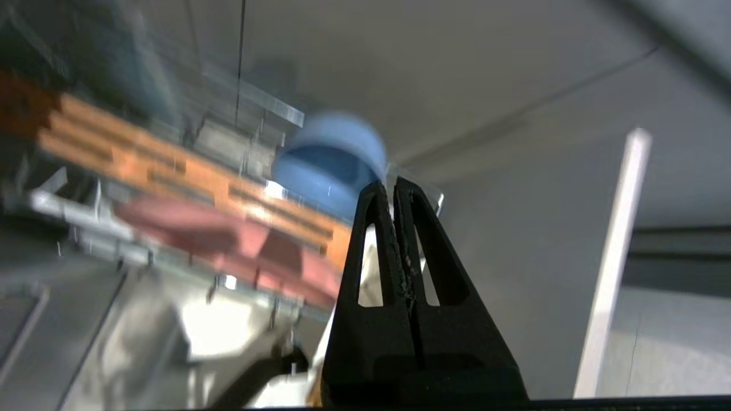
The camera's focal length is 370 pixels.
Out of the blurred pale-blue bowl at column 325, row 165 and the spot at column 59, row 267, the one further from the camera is the spot at column 59, row 267.
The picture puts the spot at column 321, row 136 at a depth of 346 millimeters.
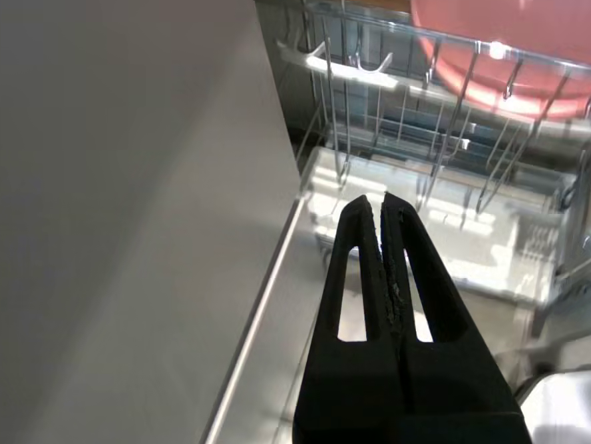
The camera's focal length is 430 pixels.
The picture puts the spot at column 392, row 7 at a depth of 388 millimeters.
